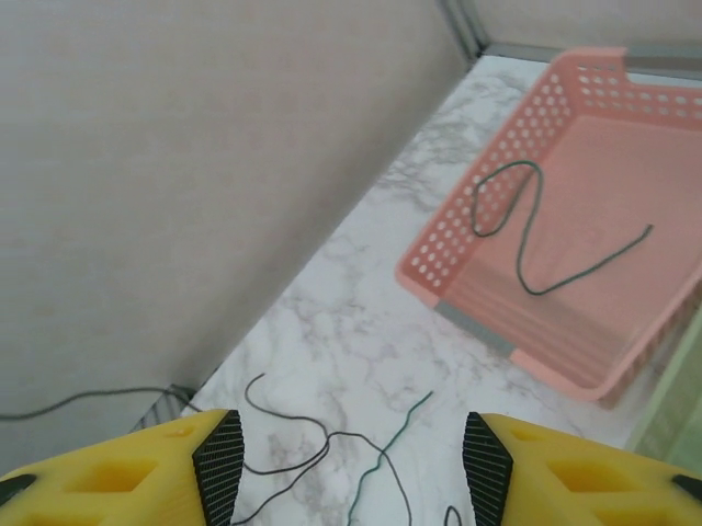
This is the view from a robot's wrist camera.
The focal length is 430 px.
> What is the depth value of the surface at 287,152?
61.4 cm
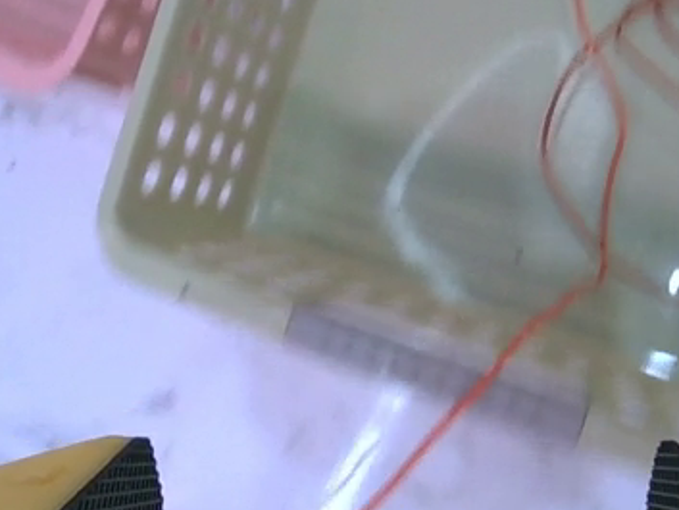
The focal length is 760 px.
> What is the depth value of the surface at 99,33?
23.0 cm
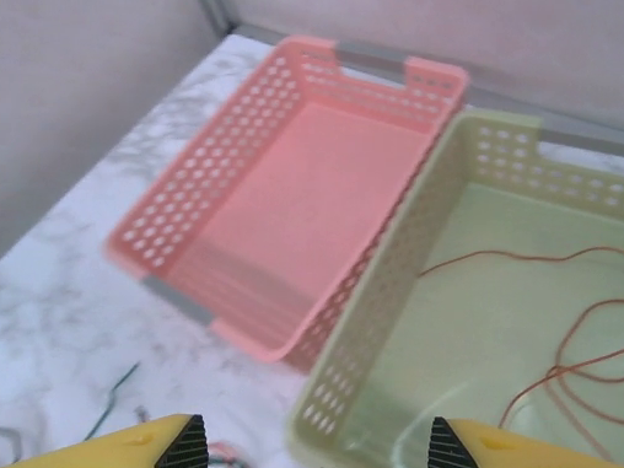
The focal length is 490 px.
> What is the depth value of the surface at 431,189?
38.0 cm
